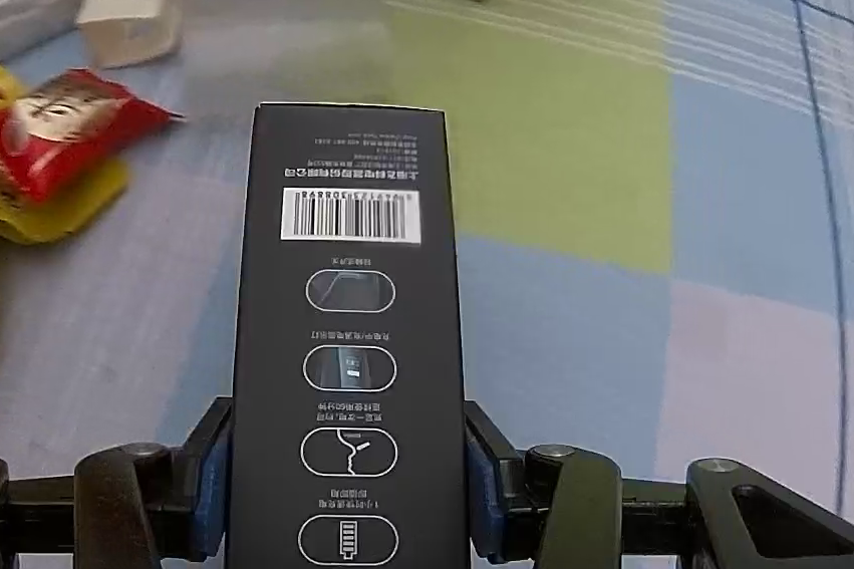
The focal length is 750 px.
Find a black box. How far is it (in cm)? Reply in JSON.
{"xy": [348, 308], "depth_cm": 12.7}
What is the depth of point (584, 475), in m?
0.087
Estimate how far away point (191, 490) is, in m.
0.095
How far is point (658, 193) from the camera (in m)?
0.257
